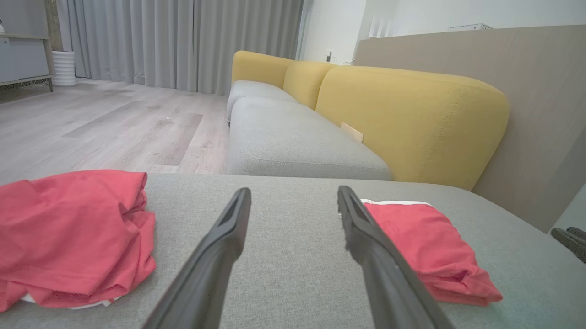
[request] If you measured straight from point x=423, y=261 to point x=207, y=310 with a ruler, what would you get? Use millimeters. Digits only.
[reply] 272
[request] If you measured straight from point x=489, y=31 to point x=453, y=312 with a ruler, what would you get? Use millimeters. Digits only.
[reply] 1074
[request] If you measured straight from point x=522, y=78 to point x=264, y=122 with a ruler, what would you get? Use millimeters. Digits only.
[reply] 925
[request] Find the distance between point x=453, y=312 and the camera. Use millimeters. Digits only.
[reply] 244
